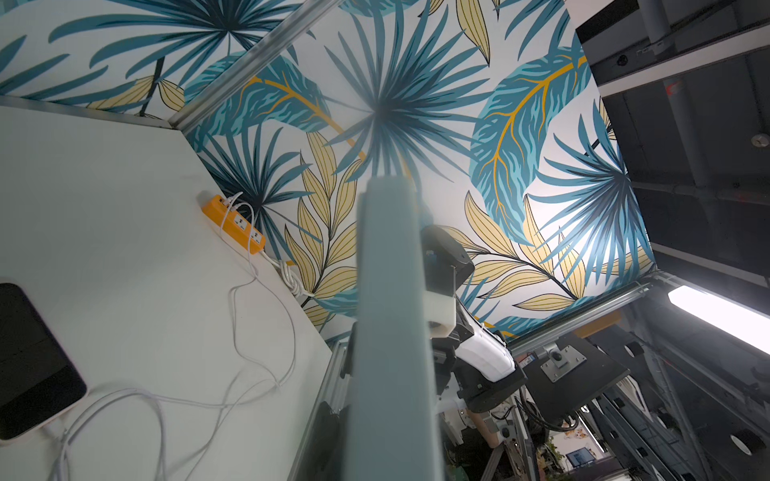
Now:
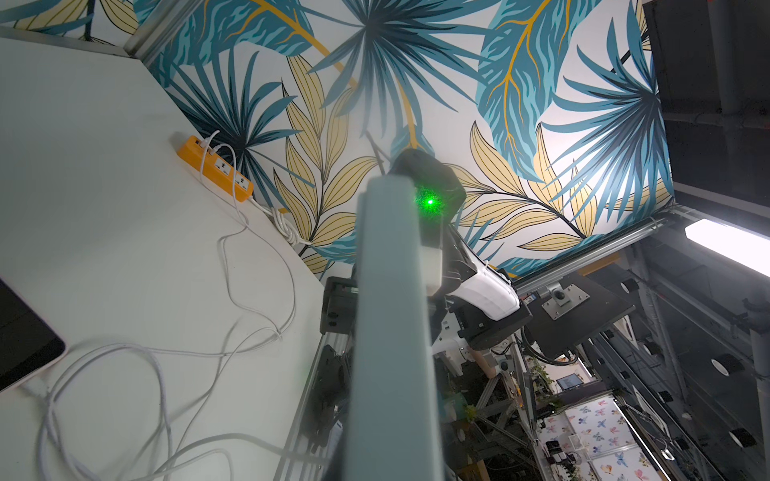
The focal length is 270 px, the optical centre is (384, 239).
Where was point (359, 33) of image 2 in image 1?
[370, 117]
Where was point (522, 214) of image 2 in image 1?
[516, 274]
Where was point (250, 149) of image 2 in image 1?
[266, 207]
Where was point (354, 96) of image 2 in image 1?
[362, 166]
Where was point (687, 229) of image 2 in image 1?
[670, 294]
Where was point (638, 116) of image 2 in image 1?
[612, 192]
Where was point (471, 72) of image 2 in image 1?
[464, 151]
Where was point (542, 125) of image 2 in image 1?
[528, 196]
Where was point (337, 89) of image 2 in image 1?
[348, 160]
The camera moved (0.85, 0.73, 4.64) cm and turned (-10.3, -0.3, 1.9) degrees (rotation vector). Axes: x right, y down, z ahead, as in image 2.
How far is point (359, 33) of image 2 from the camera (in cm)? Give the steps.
Match in image 1: (370, 117)
Lens distortion: small, but non-square pixels can throw off triangulation
Estimated depth: about 59.3 cm
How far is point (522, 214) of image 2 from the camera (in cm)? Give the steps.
Match in image 1: (516, 274)
Lens distortion: small
With the camera's turn undone = (516, 274) rotated by (10.3, 0.3, -1.9) degrees = (517, 221)
Shift in y = 221 - 214 = 7 px, too small to triangulate
Estimated depth: about 74.6 cm
